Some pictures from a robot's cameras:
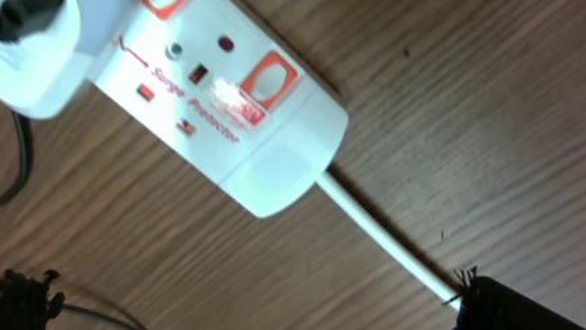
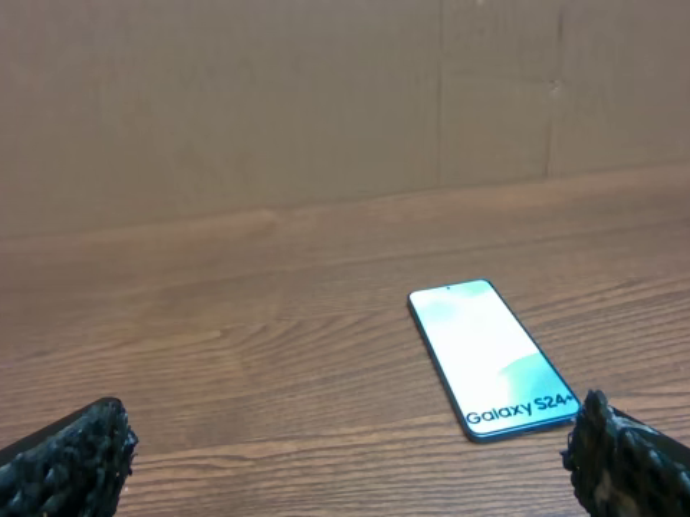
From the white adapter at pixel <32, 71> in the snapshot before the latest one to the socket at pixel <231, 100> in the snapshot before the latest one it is 74 millimetres.
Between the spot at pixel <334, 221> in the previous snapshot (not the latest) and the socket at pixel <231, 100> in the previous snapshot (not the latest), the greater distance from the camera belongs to the spot at pixel <334, 221> in the previous snapshot (not the latest).
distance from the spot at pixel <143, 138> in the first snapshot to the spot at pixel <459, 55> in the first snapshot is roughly 154 millimetres
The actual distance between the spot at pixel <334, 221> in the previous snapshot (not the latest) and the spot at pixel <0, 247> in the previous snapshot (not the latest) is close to 200 millimetres.
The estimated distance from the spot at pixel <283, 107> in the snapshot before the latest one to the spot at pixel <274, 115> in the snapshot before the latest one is 5 millimetres.
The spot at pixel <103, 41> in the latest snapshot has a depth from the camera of 525 millimetres.
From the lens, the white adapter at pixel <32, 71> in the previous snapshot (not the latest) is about 137 millimetres away.
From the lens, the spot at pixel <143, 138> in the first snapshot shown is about 214 millimetres away.
